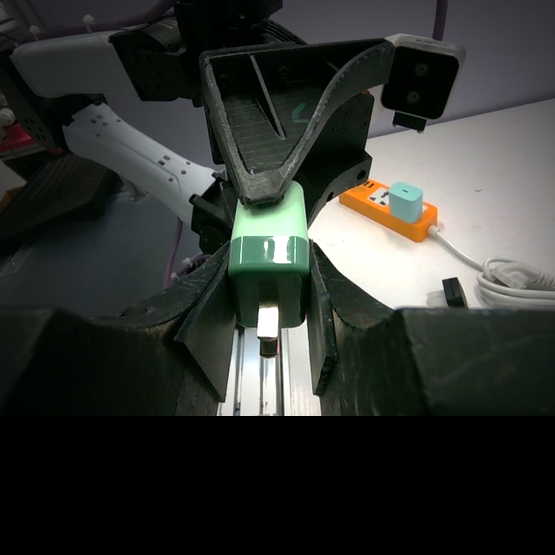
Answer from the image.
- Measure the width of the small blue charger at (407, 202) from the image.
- about 4.3 centimeters
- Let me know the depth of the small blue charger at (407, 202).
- about 44.3 centimeters
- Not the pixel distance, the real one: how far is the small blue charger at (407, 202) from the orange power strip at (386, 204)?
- about 6.1 centimeters
